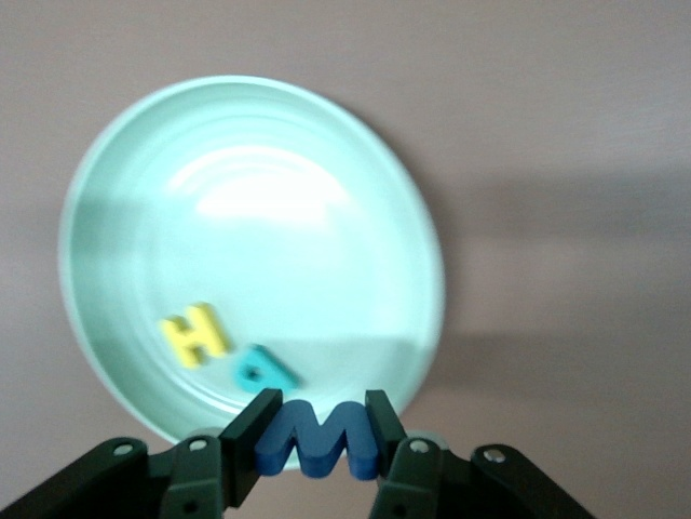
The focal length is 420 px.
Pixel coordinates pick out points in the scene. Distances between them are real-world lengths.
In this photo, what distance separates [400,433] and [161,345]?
0.176 m

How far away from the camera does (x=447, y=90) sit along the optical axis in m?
0.198

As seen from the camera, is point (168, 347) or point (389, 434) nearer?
point (389, 434)

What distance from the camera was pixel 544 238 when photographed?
201 millimetres

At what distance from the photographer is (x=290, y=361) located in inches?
9.25

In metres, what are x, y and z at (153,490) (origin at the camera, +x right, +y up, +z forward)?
(-0.049, -0.057, 0.104)

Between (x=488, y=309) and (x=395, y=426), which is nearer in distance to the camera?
(x=395, y=426)

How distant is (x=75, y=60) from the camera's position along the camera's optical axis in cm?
23.2

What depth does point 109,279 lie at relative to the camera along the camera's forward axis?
0.238 metres

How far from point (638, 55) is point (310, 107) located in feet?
0.476

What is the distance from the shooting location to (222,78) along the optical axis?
0.192 meters

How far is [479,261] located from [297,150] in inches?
4.19

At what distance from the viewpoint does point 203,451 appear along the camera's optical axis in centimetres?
10.9

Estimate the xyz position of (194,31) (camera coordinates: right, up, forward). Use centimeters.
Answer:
(-8.0, 12.1, 21.6)

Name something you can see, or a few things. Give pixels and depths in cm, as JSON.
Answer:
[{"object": "teal toy letter", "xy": [261, 371], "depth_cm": 23.8}, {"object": "pale mint green round plate", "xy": [131, 207], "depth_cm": 23.1}]

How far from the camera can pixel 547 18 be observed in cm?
18.5

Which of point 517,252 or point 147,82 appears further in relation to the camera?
point 147,82

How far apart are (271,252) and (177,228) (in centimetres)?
5.6
